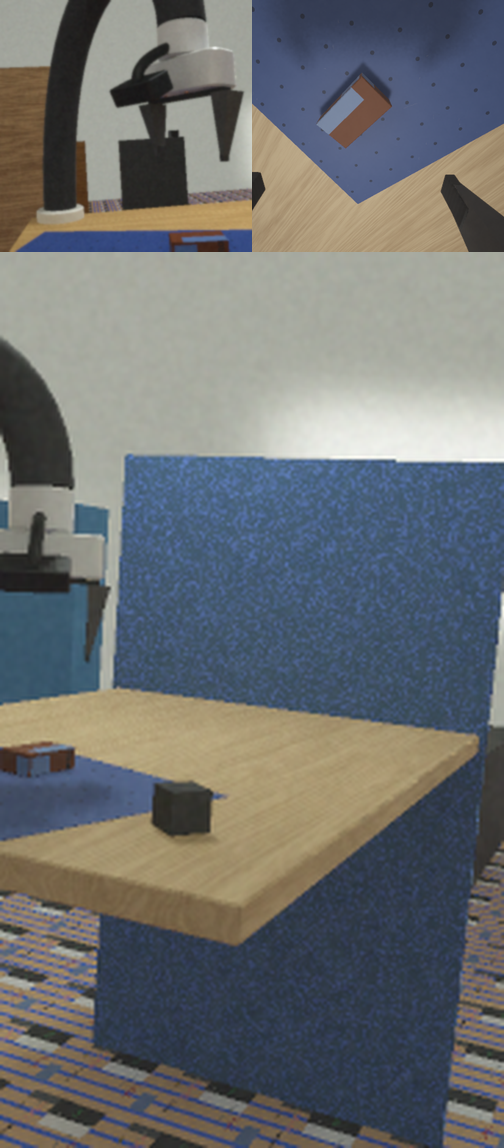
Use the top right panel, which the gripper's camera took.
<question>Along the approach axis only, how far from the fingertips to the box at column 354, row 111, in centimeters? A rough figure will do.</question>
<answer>Around 9 centimeters.</answer>
